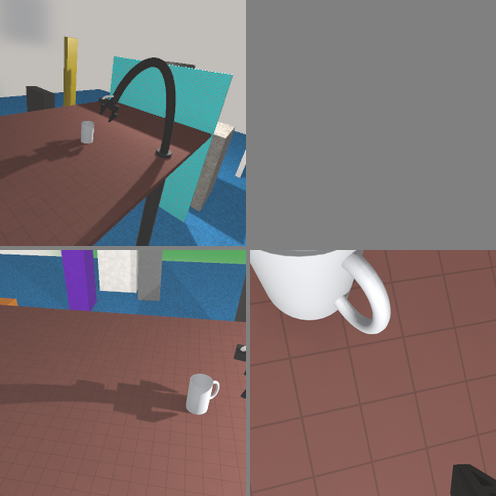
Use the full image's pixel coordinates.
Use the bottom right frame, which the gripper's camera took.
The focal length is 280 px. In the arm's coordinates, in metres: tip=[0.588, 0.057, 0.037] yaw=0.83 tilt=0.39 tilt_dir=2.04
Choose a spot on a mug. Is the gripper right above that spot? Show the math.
Mug: pixel (321, 284)
Spot straight below the gripper: (323, 429)
Gap right in the picture ≈ -0.003 m
Gap up in the picture ≈ 0.088 m
Picture right, in the arm's axes = (cos(yaw), sin(yaw)) = (cos(0.83), sin(0.83)) = (0.675, 0.738)
Picture up, in the arm's axes = (-sin(yaw), cos(yaw)) = (-0.738, 0.675)
Move = gap right * picture right + gap up * picture up = -0.003 * (0.675, 0.738) + 0.088 * (-0.738, 0.675) = (-0.067, 0.057) m
New position = tip + move = (0.588, 0.057) + (-0.067, 0.057) = (0.521, 0.114) m
Length of the move = sqrt((-0.067)^2 + 0.057^2) = 0.088 m
Lined up (within 0.02 m)? 0.088 >= 0.02, so no
